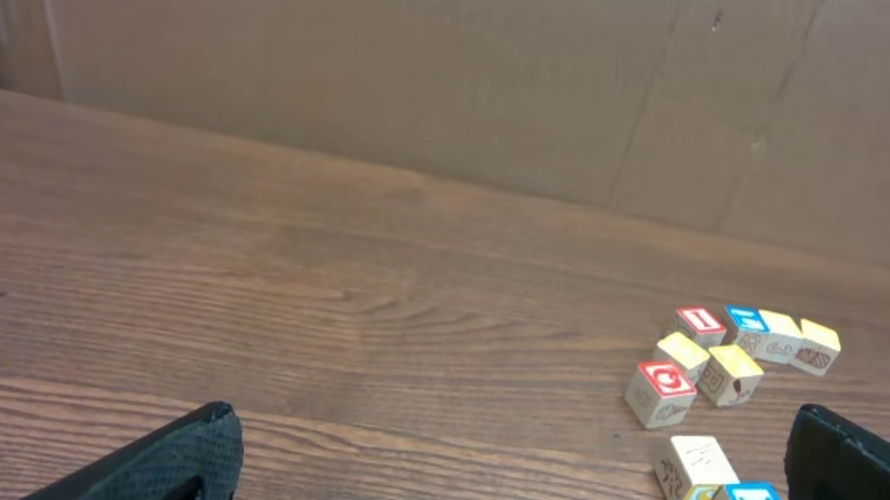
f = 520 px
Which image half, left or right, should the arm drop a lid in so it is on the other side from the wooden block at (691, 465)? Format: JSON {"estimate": "left"}
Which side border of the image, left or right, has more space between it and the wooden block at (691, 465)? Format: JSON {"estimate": "left"}
